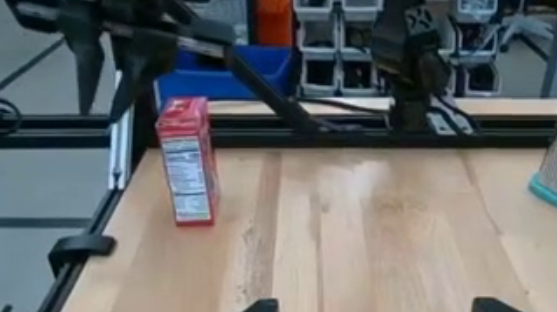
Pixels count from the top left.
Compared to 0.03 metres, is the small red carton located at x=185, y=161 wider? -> Yes.
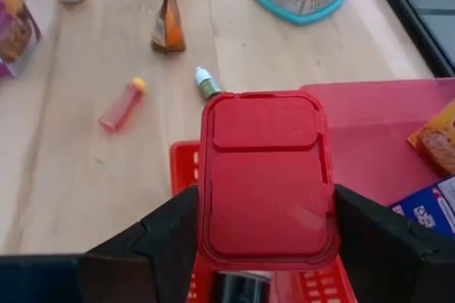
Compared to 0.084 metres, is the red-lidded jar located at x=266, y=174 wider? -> No.
